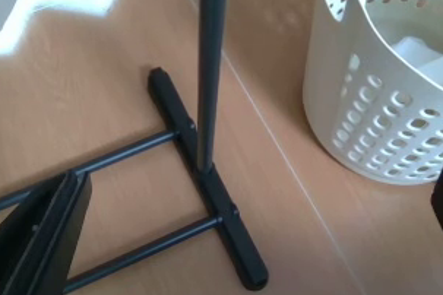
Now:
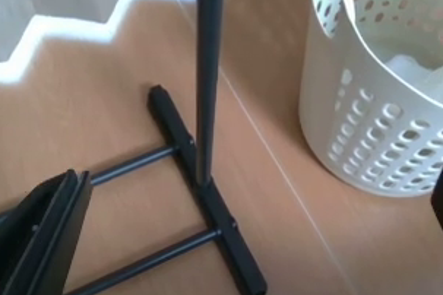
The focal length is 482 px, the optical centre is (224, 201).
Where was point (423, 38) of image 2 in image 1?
[432, 20]
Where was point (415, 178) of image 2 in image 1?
[422, 167]
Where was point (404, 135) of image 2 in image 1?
[412, 123]
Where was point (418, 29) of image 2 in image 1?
[428, 11]
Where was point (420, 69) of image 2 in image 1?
[429, 52]
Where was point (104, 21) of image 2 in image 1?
out of view
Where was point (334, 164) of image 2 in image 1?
[338, 150]
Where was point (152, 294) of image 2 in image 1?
[152, 281]
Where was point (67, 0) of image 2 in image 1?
out of view
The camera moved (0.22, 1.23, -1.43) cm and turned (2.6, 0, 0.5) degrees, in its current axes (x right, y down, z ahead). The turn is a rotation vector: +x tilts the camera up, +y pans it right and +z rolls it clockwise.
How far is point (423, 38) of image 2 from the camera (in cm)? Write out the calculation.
Match in image 1: (432, 20)
Lens distortion: small
Without the rotation = (432, 20) rotated by (-2.6, 0, -0.5) degrees = (427, 43)
Shift in y = 43 - 38 = 5 px, too small to triangulate
Estimated depth ~ 85.7 cm
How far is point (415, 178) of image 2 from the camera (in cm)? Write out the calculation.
Match in image 1: (422, 167)
Lens distortion: small
Without the rotation = (422, 167) rotated by (-2.6, 0, -0.5) degrees = (421, 187)
Shift in y = 187 - 178 = 9 px, too small to triangulate
Estimated depth ~ 69.3 cm
